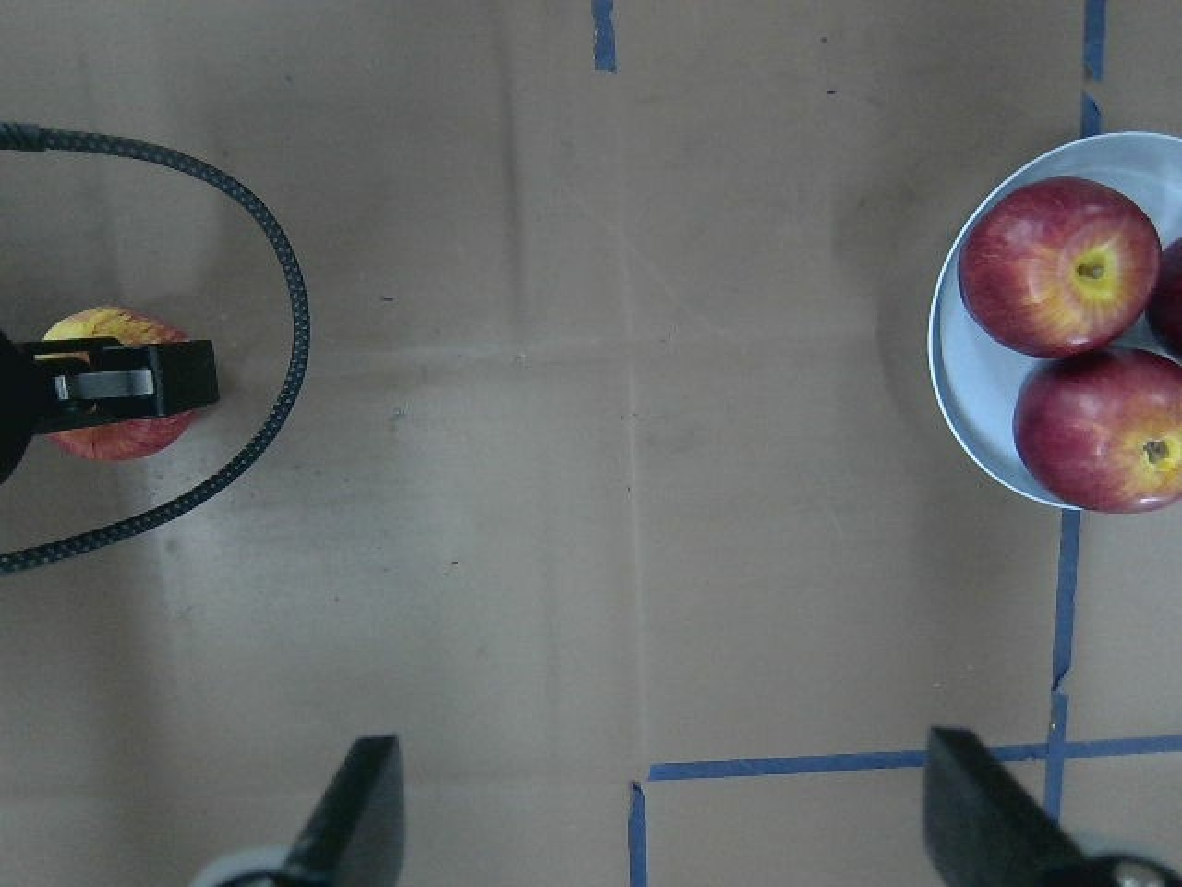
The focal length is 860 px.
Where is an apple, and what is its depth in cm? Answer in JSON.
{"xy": [1057, 268], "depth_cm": 36.0}
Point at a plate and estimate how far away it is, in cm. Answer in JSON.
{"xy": [979, 377], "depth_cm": 43.3}
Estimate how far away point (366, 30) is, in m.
0.406
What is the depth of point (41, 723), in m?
0.471
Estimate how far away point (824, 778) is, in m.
0.483
